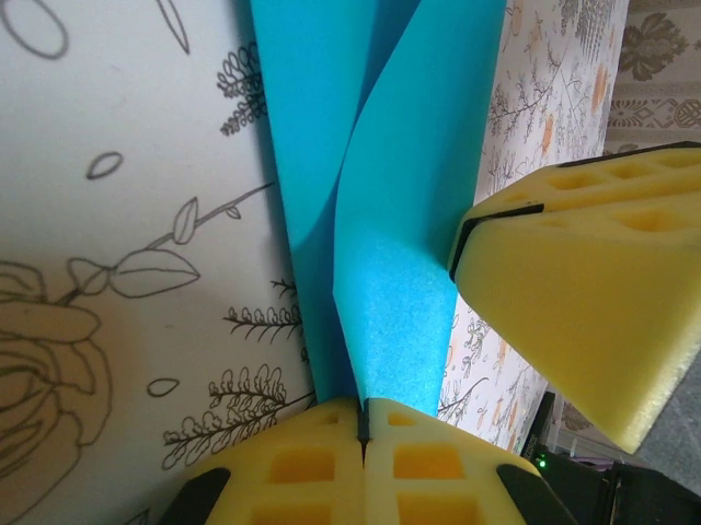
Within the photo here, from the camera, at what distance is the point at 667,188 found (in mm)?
82

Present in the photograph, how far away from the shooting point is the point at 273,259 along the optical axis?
0.07m

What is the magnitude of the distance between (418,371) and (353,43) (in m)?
0.08

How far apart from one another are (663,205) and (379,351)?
0.06m

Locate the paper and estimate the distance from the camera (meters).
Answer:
[405,219], 0.091 meters

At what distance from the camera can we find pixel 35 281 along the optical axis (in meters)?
0.04

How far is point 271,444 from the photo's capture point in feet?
0.23

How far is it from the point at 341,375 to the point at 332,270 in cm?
2.4

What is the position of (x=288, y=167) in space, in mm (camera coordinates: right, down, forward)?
(-10, -15, 67)

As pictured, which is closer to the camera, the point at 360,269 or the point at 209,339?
the point at 209,339

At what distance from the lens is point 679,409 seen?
0.208ft

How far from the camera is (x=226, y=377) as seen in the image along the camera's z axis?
0.222 feet

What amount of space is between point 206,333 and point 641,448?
0.232 feet

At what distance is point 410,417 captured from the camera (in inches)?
3.11

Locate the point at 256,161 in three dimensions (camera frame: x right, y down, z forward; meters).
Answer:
(-0.015, -0.015, 0.064)

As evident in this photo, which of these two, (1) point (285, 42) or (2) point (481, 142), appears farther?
(2) point (481, 142)

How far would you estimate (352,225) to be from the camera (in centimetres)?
8.1
